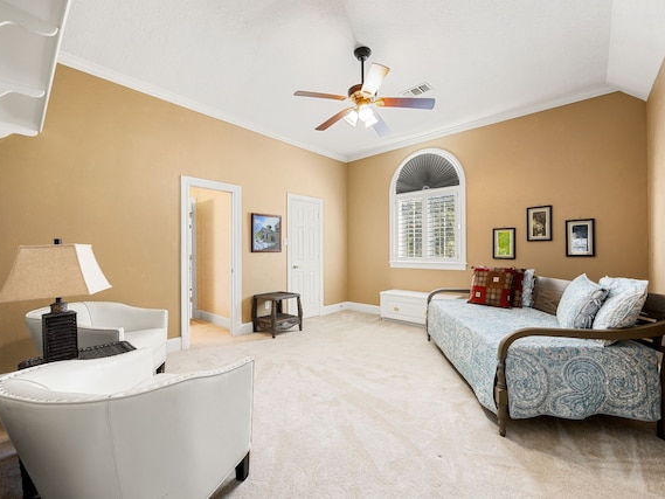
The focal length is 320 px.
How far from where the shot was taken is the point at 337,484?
5.37ft

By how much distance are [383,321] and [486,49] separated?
3.84 metres

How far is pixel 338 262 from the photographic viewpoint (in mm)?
6138

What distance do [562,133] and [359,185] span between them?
3272 millimetres

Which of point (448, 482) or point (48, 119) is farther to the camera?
point (48, 119)

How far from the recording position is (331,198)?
600 centimetres

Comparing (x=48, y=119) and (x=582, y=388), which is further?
(x=48, y=119)

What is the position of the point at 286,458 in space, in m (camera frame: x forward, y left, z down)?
(1.85, 0.26, 1.21)

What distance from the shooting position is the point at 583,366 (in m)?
1.94

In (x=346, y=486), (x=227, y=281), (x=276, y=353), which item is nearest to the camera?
(x=346, y=486)

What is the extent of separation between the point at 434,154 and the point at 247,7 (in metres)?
3.47

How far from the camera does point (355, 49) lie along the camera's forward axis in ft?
9.46

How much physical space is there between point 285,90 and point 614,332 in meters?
3.75

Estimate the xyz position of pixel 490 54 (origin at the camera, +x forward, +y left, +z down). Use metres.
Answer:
(2.93, -1.49, -1.83)

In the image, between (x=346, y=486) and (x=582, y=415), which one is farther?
(x=582, y=415)

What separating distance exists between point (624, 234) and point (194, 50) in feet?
15.7

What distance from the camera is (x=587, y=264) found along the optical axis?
3594 millimetres

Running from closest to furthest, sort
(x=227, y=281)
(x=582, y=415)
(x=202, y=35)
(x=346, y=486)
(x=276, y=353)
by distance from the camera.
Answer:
(x=346, y=486)
(x=582, y=415)
(x=202, y=35)
(x=276, y=353)
(x=227, y=281)

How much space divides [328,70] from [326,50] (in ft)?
1.11

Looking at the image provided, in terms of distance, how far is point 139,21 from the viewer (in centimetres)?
263

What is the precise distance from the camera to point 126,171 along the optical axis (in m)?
3.55

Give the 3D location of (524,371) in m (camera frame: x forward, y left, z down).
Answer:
(2.00, -1.24, 0.79)

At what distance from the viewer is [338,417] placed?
7.46 feet
